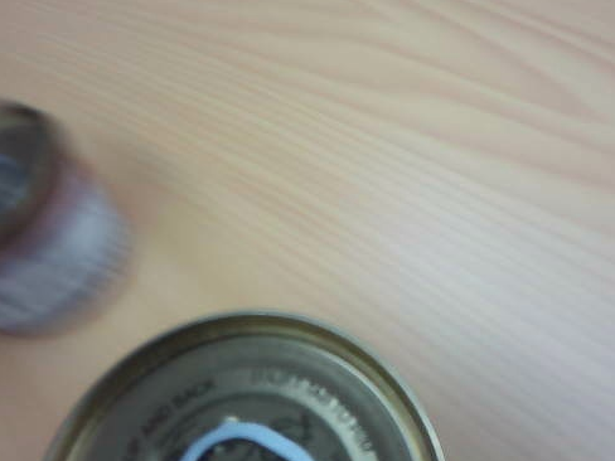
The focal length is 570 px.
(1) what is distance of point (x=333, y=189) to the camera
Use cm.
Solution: 19.4cm
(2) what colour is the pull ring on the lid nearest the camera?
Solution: pale blue
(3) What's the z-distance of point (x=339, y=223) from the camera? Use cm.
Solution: 18.4cm
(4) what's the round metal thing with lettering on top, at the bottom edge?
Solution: the top of a can
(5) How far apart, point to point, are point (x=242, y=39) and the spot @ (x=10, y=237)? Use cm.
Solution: 14.4cm
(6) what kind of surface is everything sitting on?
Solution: A light surface with a wood-grain pattern.
